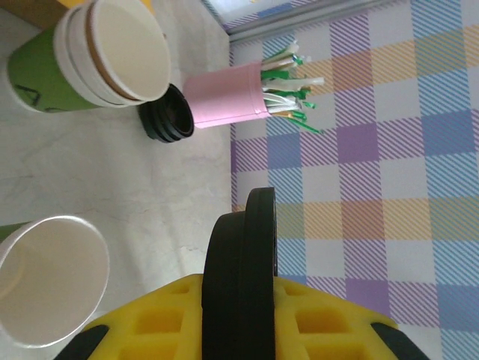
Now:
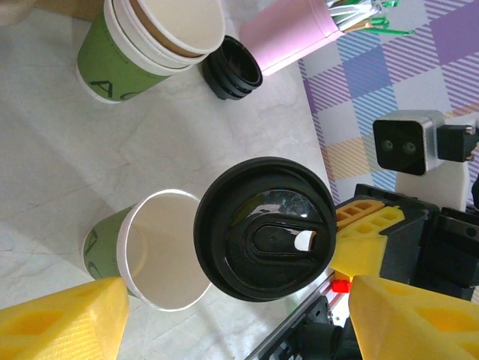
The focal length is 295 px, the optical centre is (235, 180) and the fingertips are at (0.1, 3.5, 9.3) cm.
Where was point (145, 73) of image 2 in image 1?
[79, 97]
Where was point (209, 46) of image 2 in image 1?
[149, 95]
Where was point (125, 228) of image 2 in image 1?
[7, 248]
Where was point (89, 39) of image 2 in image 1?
[30, 46]
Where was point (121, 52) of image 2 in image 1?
[60, 72]
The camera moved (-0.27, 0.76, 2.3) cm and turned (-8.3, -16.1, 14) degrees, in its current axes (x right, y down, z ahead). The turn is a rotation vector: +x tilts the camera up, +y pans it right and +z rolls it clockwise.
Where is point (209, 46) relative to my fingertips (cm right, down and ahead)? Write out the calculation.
Same point in image 1: (149, 95)
Lens distortion: small
With the camera's turn undone = (149, 95) rotated by (8.3, 16.1, -14) degrees = (209, 66)
Parallax in y = 66 - 46 = 20 px
Pixels from centre = 66 - 180 = -114 px
Depth = (focal length · move down - pixels from centre · move ahead) / parallax = (295 · 0.76 - (-114) · 2.3) / 20 = (224.2 - (-262.2)) / 20 = 486.4 / 20 = 24.3 cm
Right of the camera ≈ -2.2 cm
Down from the camera ≈ -11.2 cm
From the fingertips = (right, down, depth) - fingertips = (-2.2, -11.2, 24.3) - (0.1, 3.5, 9.3) = (-2.3, -14.7, 15.0) cm
Between the fingers? no
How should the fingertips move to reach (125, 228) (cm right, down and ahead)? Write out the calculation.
Same point in image 1: (7, 248)
Lens distortion: small, but the point shifts too little to triangulate reliably
Depth by eye ≈ 19.4 cm
Right of the camera = (x - centre x) · depth / focal length = (125 - 235) · 19.4 / 295 = -7.2 cm
Down from the camera = (y - centre y) · depth / focal length = (228 - 180) · 19.4 / 295 = 3.2 cm
From the fingertips = (right, down, depth) - fingertips = (-7.2, 3.2, 19.4) - (0.1, 3.5, 9.3) = (-7.3, -0.3, 10.1) cm
Between the fingers? no
